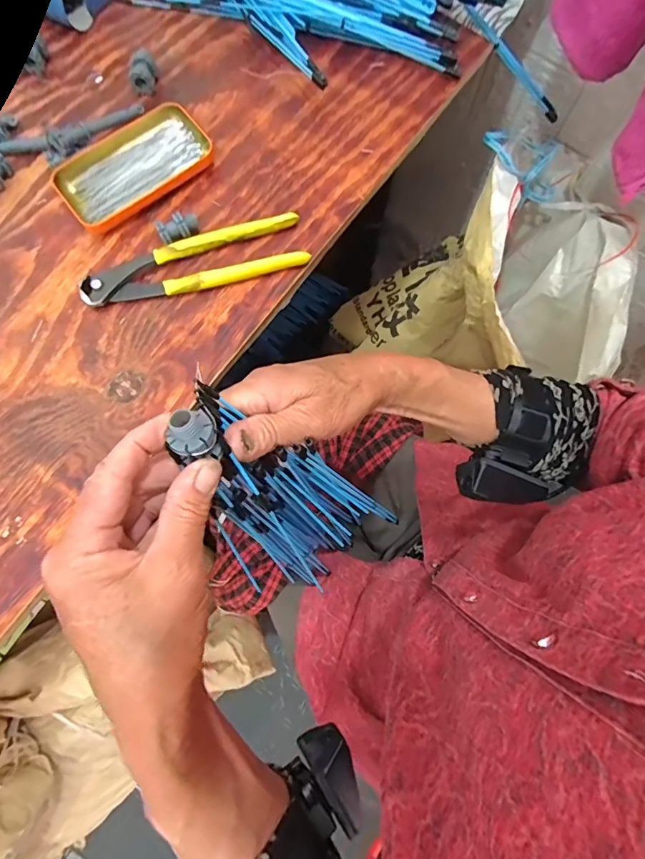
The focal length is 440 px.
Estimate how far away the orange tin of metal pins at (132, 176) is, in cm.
41.5
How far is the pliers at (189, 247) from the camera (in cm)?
39.7
